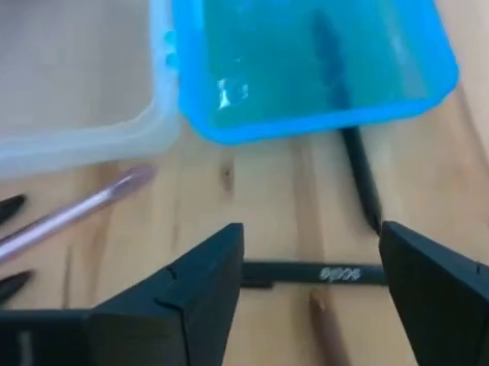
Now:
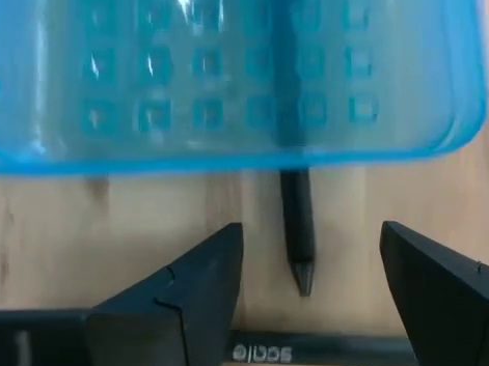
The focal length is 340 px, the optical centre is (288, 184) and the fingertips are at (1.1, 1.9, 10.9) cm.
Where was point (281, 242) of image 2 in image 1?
[355, 195]
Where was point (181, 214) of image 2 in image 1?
[279, 187]
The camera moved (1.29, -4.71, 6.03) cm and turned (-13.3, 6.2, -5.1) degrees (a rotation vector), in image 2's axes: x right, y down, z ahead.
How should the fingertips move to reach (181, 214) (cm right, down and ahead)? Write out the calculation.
Match in image 1: (279, 187)
Lens distortion: small
Corrected for the turn = (279, 187) rotated by (13.3, -6.2, 5.1) degrees = (244, 104)
Disparity in y = 104 - 214 = -110 px
Pixels from centre = 104 - 184 = -80 px
Depth = (focal length * move down - pixels from centre * move ahead) / disparity = (340 * (-4.71) - (-80) * 6.03) / (-110) = (-1601.4 - (-482.4)) / (-110) = -1119 / (-110) = 10.2 cm
Right of the camera = (x - centre x) * depth / focal length = (181 - 288) * 10.2 / 340 = -3.2 cm
Down from the camera = (y - centre y) * depth / focal length = (214 - 184) * 10.2 / 340 = 0.9 cm
From the fingertips = (right, down, depth) - fingertips = (-3.2, 0.9, 10.2) - (1.1, 1.9, 10.9) = (-4.3, -1.0, -0.7) cm
If I closed now, would that point be between the fingertips? maybe
